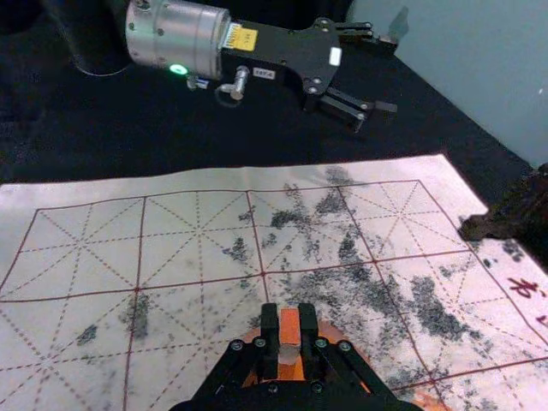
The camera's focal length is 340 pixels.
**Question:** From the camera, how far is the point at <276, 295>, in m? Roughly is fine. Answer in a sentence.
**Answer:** The range from the camera to the point at <276, 295> is 0.26 m.

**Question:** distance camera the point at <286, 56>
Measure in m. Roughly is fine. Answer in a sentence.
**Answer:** Looking through the camera, the point at <286, 56> is about 0.27 m away.

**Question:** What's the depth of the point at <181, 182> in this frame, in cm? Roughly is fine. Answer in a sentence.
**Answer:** The camera is separated from the point at <181, 182> by 34 cm.

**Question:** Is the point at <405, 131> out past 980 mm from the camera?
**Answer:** no

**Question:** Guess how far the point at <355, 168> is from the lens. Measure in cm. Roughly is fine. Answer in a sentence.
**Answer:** Along the camera's viewing axis, the point at <355, 168> is 39 cm out.

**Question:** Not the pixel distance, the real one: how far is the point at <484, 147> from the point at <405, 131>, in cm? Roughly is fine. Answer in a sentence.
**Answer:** As the crow flies, the point at <484, 147> to the point at <405, 131> is 10 cm.

